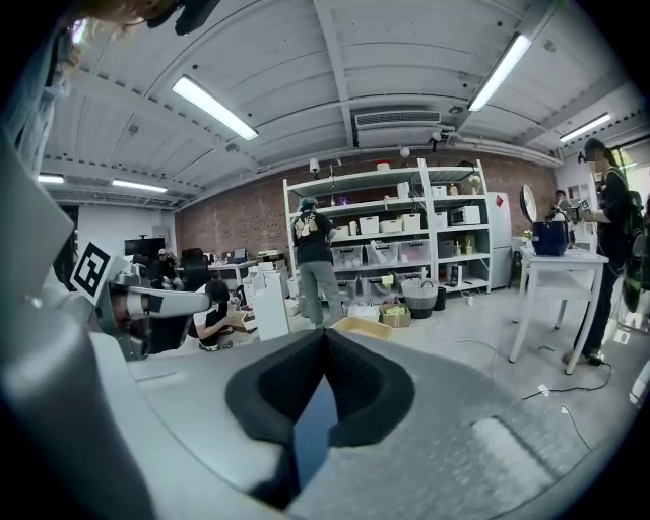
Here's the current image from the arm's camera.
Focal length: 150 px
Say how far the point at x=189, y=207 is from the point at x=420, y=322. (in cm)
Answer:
Around 594 cm.
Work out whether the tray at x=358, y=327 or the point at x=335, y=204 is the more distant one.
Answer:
the point at x=335, y=204
